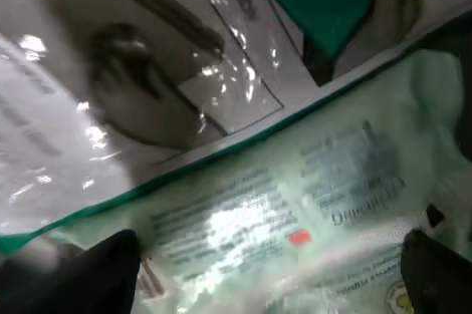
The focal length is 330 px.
What's the range from the camera to the green packet @ <271, 209>? (in centimeters) Leave out the unit.
=> 8.8
Please tell me if, in the camera image, the end effector must shift up or down to be aimed at the green packet @ <271, 209>.
=> up
The green packet @ <271, 209>, left or right of the fingertips, and how much? (in centimeters) Leave out the unit. Positive means right.
=> +0.2
